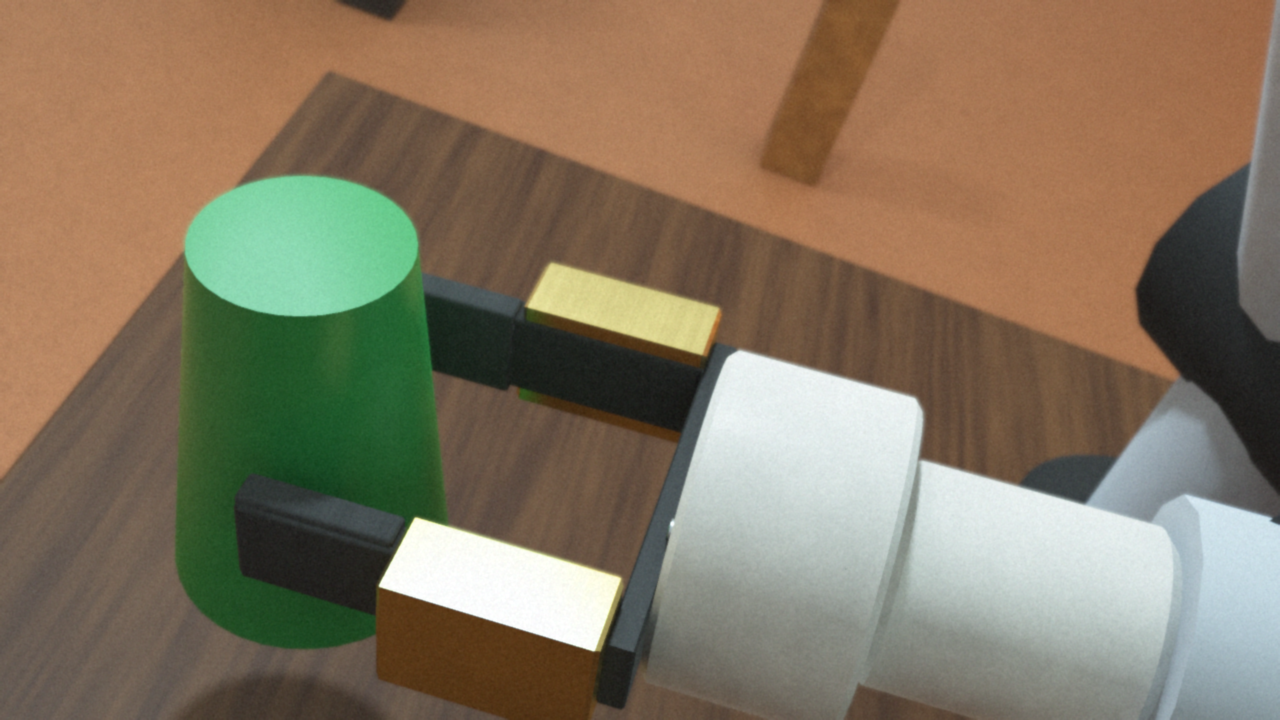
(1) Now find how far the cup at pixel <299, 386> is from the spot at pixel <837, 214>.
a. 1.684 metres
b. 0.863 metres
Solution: a.
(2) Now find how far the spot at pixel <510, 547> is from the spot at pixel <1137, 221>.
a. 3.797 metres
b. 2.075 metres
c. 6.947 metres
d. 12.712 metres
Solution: b.
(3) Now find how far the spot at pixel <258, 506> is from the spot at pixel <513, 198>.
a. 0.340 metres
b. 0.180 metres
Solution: a.
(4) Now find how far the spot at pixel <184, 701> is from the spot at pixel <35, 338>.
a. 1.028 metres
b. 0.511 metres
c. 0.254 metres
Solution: a.
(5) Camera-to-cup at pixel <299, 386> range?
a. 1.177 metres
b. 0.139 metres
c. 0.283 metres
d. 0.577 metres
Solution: c.
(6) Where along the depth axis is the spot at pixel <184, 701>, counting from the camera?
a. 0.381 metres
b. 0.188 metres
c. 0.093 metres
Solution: a.
